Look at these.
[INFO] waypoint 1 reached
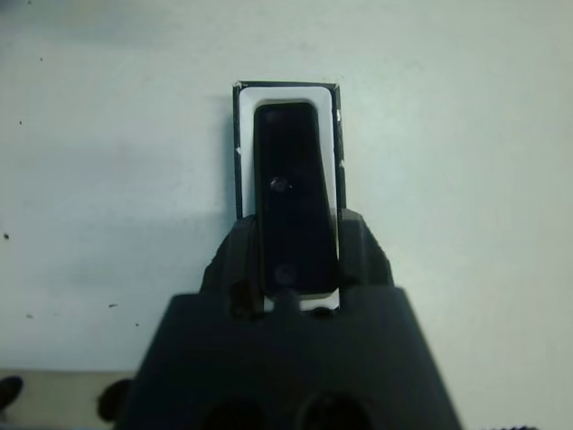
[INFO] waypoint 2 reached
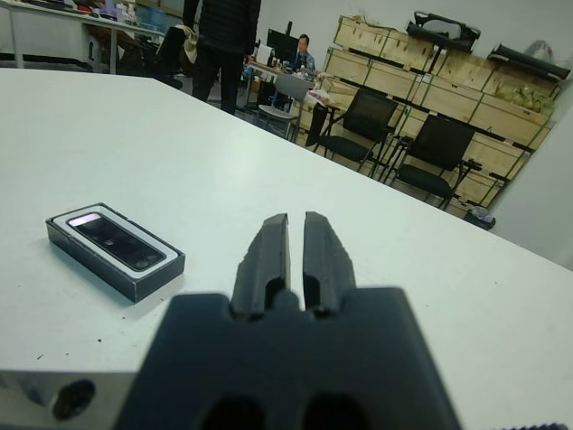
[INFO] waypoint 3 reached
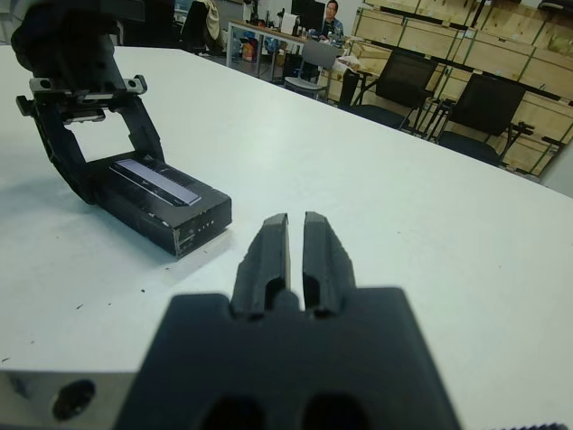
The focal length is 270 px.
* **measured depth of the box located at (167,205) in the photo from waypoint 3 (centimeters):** 19.5
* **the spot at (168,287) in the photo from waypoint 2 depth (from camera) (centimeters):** 22.6
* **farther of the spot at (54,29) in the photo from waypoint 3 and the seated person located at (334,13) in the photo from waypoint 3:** seated person located at (334,13) in the photo from waypoint 3
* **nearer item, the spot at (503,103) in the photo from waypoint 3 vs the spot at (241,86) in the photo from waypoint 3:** spot at (241,86) in the photo from waypoint 3
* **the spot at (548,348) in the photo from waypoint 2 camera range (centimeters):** 29.0
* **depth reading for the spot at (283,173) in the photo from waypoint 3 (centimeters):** 33.0
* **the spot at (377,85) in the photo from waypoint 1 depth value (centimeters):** 15.9
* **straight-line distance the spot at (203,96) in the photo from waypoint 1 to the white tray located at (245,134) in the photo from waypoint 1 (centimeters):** 4.5
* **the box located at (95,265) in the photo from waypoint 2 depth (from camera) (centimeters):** 21.3
